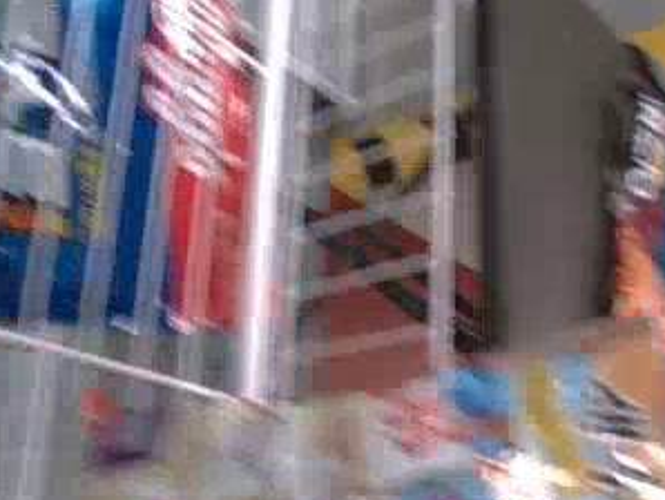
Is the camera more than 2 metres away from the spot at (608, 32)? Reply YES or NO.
NO

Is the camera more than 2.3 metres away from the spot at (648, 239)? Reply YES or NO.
NO

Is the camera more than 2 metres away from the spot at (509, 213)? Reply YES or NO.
NO

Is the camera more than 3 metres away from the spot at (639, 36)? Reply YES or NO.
NO

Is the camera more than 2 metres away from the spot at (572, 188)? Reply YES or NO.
NO

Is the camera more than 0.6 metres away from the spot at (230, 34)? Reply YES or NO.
NO

